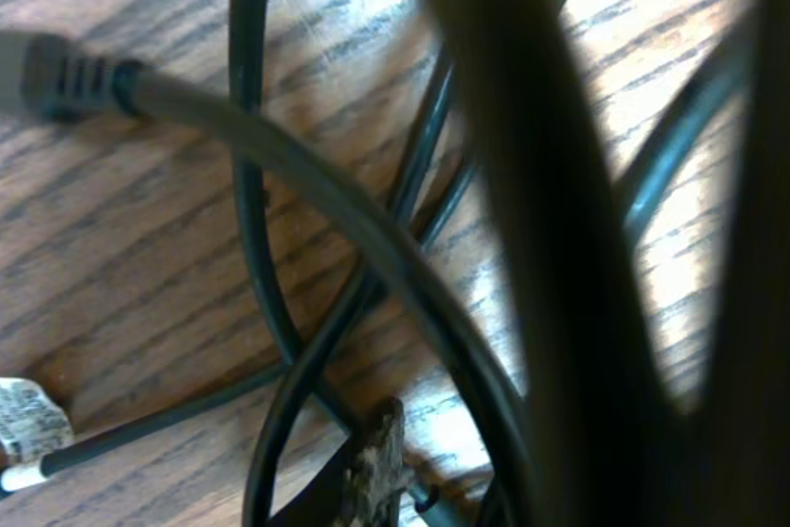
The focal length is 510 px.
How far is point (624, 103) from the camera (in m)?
0.094
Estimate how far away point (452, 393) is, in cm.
10.3
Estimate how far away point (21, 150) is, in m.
0.079
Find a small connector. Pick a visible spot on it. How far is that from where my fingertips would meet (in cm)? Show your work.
Where the fingertips would meet: pixel (458, 426), depth ~ 9.5 cm
Small connector: pixel (31, 75), depth ~ 7.5 cm
Ahead = object depth - fingertip depth = 7.5 - 9.5 = -2.0 cm
Right of the fingertips ~ -6.3 cm
Down from the fingertips ~ -5.9 cm
Distance = sqrt(ahead**2 + right**2 + down**2) = sqrt((-2.0)**2 + (-6.3)**2 + (-5.9)**2) = 8.9 cm
